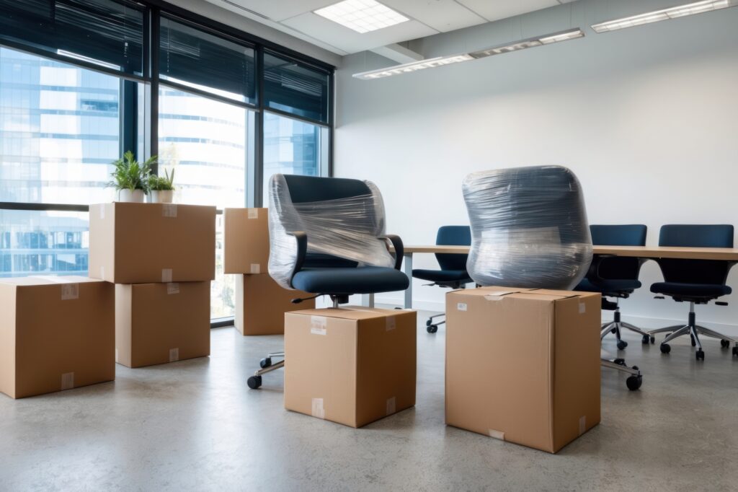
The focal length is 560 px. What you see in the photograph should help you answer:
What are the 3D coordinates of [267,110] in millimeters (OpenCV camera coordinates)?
(-984, -1320, 5418)

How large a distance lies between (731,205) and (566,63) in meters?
1.75

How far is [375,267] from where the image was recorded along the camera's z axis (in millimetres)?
2863

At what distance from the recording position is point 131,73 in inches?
167

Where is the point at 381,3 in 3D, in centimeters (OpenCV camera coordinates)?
(10, -193, 445)

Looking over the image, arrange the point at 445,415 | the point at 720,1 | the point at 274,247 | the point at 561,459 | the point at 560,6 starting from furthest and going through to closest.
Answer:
the point at 560,6
the point at 720,1
the point at 274,247
the point at 445,415
the point at 561,459

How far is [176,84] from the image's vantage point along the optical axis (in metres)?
4.54

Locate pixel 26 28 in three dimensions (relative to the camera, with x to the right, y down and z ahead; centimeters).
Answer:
(-223, -142, 363)

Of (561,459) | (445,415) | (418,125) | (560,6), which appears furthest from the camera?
(418,125)

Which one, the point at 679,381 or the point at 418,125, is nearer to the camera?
the point at 679,381

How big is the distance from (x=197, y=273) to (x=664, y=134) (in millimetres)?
3658

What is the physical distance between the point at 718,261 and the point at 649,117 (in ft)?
4.74

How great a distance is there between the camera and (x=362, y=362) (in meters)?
2.04

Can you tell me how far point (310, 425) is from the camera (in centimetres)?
208

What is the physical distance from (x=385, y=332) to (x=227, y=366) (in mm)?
1277

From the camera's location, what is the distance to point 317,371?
7.11ft

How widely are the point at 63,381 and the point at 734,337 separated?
4.33m

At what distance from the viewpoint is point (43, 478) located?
5.25 feet

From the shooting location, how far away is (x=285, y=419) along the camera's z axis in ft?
7.07

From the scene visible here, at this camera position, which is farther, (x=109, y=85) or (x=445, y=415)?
(x=109, y=85)

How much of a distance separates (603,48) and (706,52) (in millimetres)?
761

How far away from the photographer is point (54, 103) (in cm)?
380

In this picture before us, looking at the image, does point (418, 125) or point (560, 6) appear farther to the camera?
point (418, 125)
